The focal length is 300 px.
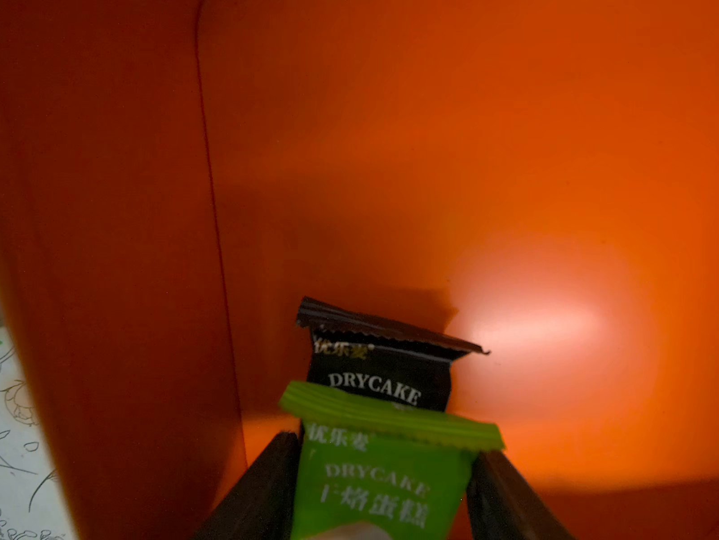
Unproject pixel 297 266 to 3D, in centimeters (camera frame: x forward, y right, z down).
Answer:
(9.9, -2.0, -0.1)

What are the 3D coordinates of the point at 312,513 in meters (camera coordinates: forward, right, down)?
(0.074, -0.011, 0.056)

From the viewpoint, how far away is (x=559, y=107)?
8.0cm

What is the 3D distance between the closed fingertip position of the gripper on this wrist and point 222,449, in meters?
0.051

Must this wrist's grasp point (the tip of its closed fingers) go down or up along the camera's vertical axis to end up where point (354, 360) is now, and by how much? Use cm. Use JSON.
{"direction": "up", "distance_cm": 2.7}

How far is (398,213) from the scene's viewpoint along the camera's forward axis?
0.092 m

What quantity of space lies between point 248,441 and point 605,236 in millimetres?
140

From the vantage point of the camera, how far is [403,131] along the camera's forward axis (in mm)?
86

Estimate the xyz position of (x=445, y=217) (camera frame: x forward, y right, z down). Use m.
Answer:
(0.090, 0.026, -0.015)

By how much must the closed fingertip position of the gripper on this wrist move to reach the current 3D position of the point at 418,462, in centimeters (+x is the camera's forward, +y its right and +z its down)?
(-2.1, 1.0, -0.6)

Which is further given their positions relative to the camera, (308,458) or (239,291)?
(239,291)

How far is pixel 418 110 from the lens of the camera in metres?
0.084

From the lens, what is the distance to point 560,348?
0.320 feet

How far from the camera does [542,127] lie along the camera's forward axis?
82 mm

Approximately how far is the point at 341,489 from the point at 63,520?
154mm

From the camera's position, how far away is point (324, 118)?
0.286ft

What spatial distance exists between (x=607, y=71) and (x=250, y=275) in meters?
0.116

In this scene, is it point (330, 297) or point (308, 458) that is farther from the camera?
point (330, 297)

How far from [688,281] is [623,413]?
47 millimetres

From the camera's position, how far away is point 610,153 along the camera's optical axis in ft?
0.267

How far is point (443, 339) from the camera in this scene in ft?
0.302

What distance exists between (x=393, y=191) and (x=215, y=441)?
0.304ft

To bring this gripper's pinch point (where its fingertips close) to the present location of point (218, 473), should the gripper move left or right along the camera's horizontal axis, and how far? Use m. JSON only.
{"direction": "left", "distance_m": 0.050}
